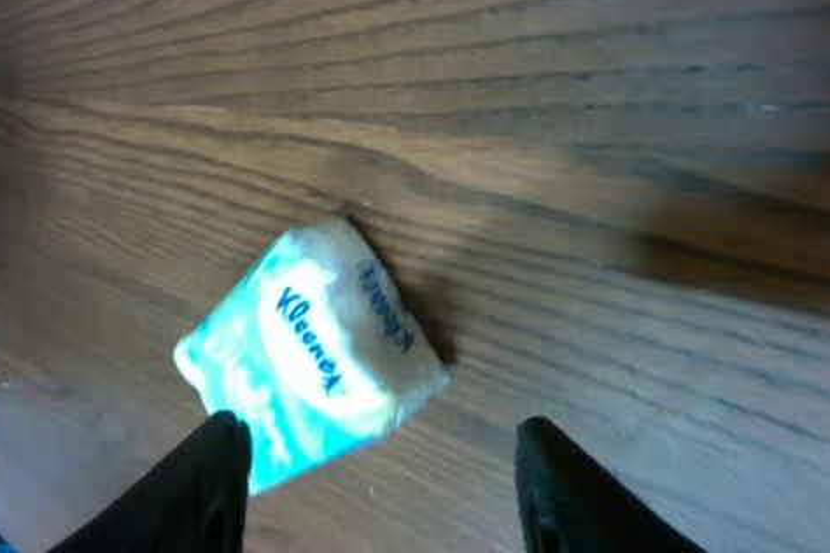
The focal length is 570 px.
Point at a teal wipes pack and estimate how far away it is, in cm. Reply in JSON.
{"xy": [309, 357], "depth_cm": 13.3}
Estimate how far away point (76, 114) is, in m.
0.221
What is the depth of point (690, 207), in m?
0.104
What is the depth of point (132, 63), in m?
0.190
